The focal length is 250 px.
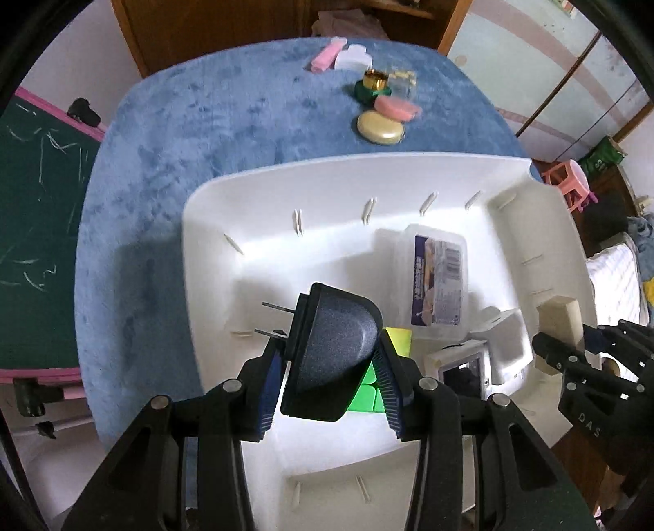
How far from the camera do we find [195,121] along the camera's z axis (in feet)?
0.77

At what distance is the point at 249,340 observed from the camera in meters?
0.18

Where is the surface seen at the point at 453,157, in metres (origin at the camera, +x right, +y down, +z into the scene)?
(0.085, -0.079, 0.143)

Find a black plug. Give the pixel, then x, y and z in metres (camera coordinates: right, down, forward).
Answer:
(333, 355), at (0.002, 0.032, 0.095)

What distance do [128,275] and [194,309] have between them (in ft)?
0.48

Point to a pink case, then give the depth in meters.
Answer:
(397, 108), 0.226 meters

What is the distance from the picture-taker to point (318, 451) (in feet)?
0.54

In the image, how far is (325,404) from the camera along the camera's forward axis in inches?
3.78

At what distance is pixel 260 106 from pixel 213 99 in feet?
0.24

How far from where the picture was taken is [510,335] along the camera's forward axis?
0.556ft

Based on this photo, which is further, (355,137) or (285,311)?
(355,137)

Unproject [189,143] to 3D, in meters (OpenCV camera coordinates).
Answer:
(-0.155, -0.146, 0.224)

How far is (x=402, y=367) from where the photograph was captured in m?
0.08

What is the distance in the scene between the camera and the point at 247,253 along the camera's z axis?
0.20 meters

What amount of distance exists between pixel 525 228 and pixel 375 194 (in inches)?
7.01

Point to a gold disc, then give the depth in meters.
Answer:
(380, 128), 0.229 meters

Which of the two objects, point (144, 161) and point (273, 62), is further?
point (273, 62)

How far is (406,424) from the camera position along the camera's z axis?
0.202 ft

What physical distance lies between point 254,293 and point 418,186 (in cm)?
15.2

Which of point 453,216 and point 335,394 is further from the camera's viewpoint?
point 453,216
